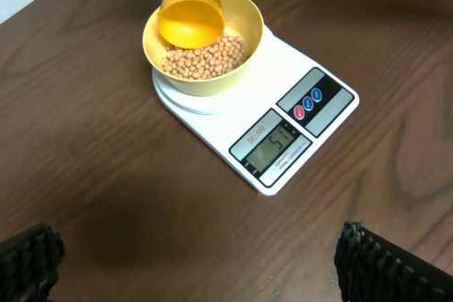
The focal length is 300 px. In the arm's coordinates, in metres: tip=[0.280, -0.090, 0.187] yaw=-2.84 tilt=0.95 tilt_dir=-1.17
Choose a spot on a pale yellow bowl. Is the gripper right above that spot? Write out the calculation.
Pale yellow bowl: at (245, 21)
Where the gripper would land: (228, 275)
Offset right in the image ≈ 0.029 m
Offset up in the image ≈ 0.239 m
Image right, in the arm's axes = (cos(yaw), sin(yaw)) = (cos(-2.84), sin(-2.84)) = (-0.955, -0.297)
Image up, in the arm's axes = (-sin(yaw), cos(yaw)) = (0.297, -0.955)
Move = offset right × image right + offset up × image up = 0.029 × (-0.955, -0.297) + 0.239 × (0.297, -0.955) = (0.043, -0.237) m
Goal = tip + move = (0.280, -0.090) + (0.043, -0.237) = (0.323, -0.327) m
Distance to move = √(0.043² + (-0.237)²) = 0.241 m
Lined up (within 0.02 m)? 0.241 ≥ 0.02, so no
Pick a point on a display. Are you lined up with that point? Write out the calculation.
Display: at (278, 140)
Where the gripper would land: (228, 275)
Offset right in the image ≈ 0.055 m
Offset up in the image ≈ 0.123 m
Image right, in the arm's axes = (cos(yaw), sin(yaw)) = (cos(-2.84), sin(-2.84)) = (-0.955, -0.297)
Image up, in the arm's axes = (-sin(yaw), cos(yaw)) = (0.297, -0.955)
Move = offset right × image right + offset up × image up = 0.055 × (-0.955, -0.297) + 0.123 × (0.297, -0.955) = (-0.016, -0.134) m
Goal = tip + move = (0.280, -0.090) + (-0.016, -0.134) = (0.264, -0.224) m
Distance to move = √((-0.016)² + (-0.134)²) = 0.135 m
Lined up (within 0.02 m)? 0.135 ≥ 0.02, so no
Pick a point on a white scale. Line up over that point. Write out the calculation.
White scale: at (265, 123)
Where the gripper would land: (228, 275)
Offset right in the image ≈ 0.044 m
Offset up in the image ≈ 0.140 m
Image right, in the arm's axes = (cos(yaw), sin(yaw)) = (cos(-2.84), sin(-2.84)) = (-0.955, -0.297)
Image up, in the arm's axes = (-sin(yaw), cos(yaw)) = (0.297, -0.955)
Move = offset right × image right + offset up × image up = 0.044 × (-0.955, -0.297) + 0.140 × (0.297, -0.955) = (0.000, -0.147) m
Goal = tip + move = (0.280, -0.090) + (0.000, -0.147) = (0.280, -0.237) m
Distance to move = √(0.000² + (-0.147)²) = 0.147 m
Lined up before the move (within 0.02 m)? 0.147 ≥ 0.02, so no
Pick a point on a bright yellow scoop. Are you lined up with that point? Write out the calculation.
Bright yellow scoop: at (192, 24)
Where the gripper would land: (228, 275)
Offset right in the image ≈ -0.023 m
Offset up in the image ≈ 0.222 m
Image right, in the arm's axes = (cos(yaw), sin(yaw)) = (cos(-2.84), sin(-2.84)) = (-0.955, -0.297)
Image up, in the arm's axes = (-sin(yaw), cos(yaw)) = (0.297, -0.955)
Move = offset right × image right + offset up × image up = -0.023 × (-0.955, -0.297) + 0.222 × (0.297, -0.955) = (0.088, -0.205) m
Goal = tip + move = (0.280, -0.090) + (0.088, -0.205) = (0.368, -0.295) m
Distance to move = √(0.088² + (-0.205)²) = 0.223 m
Lined up (within 0.02 m)? 0.223 ≥ 0.02, so no
